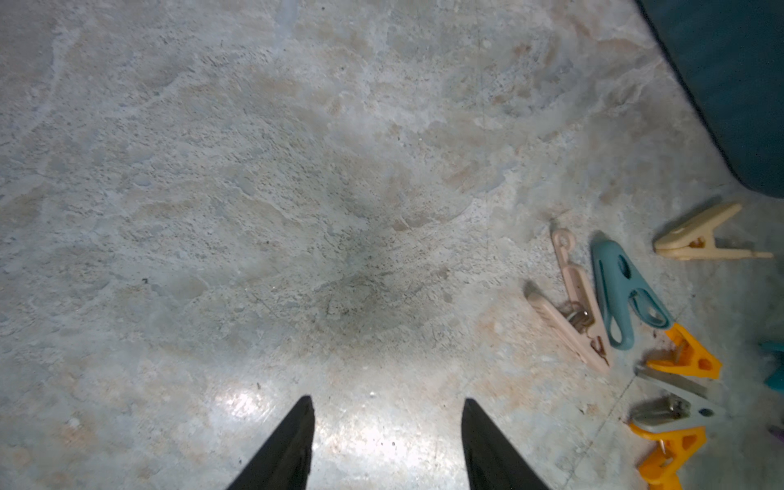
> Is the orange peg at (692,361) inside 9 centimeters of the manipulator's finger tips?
Nope
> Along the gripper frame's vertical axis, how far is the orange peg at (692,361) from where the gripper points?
4.3 centimeters down
